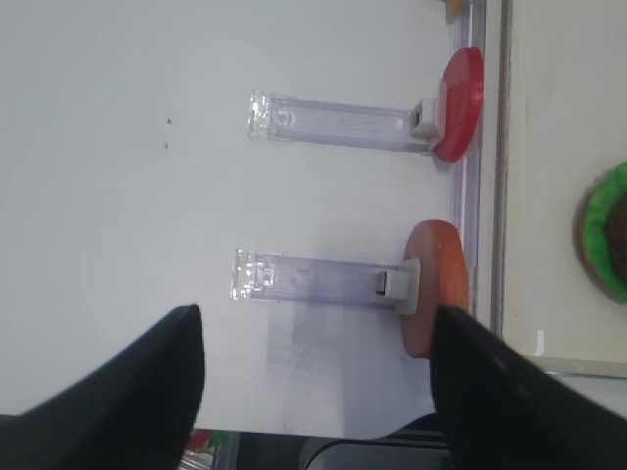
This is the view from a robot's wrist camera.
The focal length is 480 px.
- Please tell me the depth of the spot at (21, 126) as seen from the camera. No need to be exact.
- The spot at (21, 126) has a depth from the camera of 14 inches.
- What is the direct line distance between the spot at (285, 226) and the spot at (565, 257)? No need to be exact.
- A string stretched from the spot at (285, 226) to the spot at (565, 257) would measure 9 inches.
- How far does the camera sit from the spot at (565, 257)? No need to be exact.
- Relative to the camera, the spot at (565, 257) sits at a depth of 15 inches.
- Less than 30 inches from the camera: is that where the spot at (9, 172) is?
- Yes.
- Camera distance of the spot at (30, 43)? No need to be exact.
- The distance between the camera and the spot at (30, 43) comes out to 15 inches.
- Depth estimate for the spot at (344, 261), please. No need to be exact.
- The spot at (344, 261) sits 15 inches from the camera.
- Tell me the distance between the spot at (318, 417) and the spot at (21, 126). No need to be exact.
- From the spot at (318, 417) to the spot at (21, 126) it is 12 inches.
- Estimate depth: the spot at (285, 226). No need to be exact.
- The camera is separated from the spot at (285, 226) by 15 inches.
